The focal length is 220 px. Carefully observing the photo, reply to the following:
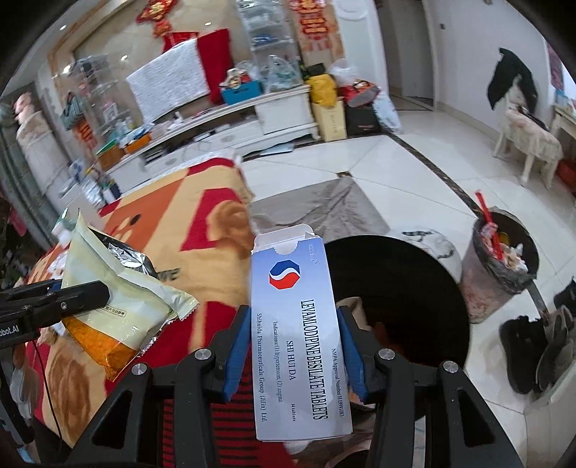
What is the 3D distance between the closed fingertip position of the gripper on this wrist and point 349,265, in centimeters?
15.5

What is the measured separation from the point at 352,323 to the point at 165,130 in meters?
1.988

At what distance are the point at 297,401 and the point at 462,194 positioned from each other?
4.334ft

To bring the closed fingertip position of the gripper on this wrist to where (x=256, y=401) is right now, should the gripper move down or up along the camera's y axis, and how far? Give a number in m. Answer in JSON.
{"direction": "down", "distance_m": 0.034}

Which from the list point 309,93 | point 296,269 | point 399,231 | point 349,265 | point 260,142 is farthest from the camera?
point 260,142

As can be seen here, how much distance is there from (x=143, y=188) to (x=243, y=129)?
4.300 feet

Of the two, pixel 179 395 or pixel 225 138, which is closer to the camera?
pixel 179 395

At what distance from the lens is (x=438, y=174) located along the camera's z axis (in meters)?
1.062

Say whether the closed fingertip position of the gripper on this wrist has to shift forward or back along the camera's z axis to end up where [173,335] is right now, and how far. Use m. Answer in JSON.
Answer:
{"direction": "forward", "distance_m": 0.063}

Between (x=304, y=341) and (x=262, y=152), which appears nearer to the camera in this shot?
(x=304, y=341)

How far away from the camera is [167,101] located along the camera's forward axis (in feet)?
4.681

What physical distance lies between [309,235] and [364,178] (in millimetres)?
1175

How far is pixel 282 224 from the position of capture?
3.411ft

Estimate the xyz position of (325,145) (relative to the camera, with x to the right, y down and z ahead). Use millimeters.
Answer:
(274, -849, 1547)

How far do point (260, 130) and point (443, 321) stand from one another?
1.781 meters

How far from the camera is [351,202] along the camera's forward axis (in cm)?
103.7

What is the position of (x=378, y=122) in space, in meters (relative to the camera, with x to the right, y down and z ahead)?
(0.741, -1.110, 1.513)

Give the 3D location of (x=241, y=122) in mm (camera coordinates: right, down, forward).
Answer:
(-389, -1083, 1542)

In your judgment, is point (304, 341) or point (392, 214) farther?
point (392, 214)

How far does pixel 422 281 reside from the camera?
227 millimetres

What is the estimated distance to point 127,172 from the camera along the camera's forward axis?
60.63 inches

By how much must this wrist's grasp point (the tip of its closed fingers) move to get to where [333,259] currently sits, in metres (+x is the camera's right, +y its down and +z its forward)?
(0.050, -0.032, 0.127)

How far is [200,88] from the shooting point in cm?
141.8

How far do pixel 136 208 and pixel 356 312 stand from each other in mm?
504

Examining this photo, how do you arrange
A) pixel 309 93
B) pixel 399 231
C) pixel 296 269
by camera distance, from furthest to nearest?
pixel 309 93 → pixel 399 231 → pixel 296 269

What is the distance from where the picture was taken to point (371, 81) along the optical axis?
5.085ft

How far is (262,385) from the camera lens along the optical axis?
3.67 inches
